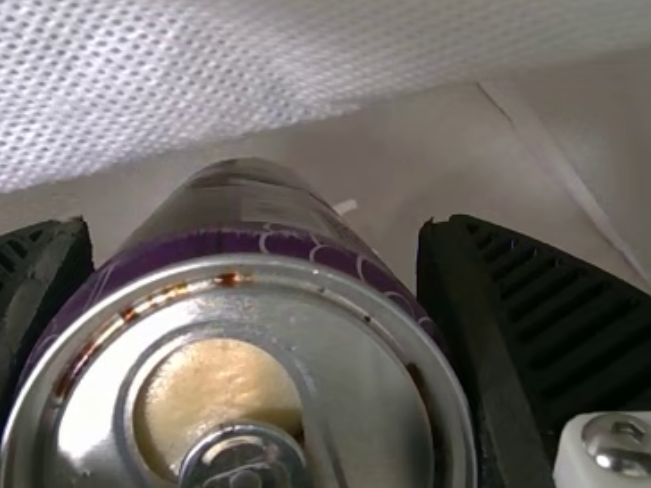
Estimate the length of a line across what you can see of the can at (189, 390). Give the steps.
Actual size ≈ 5.0 cm
Opposite edges: (16, 390), (462, 390)
Size in the image = 462 − 16 = 446 px
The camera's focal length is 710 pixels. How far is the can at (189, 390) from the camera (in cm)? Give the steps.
Depth = focal length × actual size ÷ size in the image = 710 × 5.0 ÷ 446 = 8.0 cm
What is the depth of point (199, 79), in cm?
7.6
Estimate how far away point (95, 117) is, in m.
0.078
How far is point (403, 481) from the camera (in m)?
0.082
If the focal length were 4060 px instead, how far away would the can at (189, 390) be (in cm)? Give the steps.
Depth = focal length × actual size ÷ size in the image = 4060 × 5.0 ÷ 446 = 45.5 cm
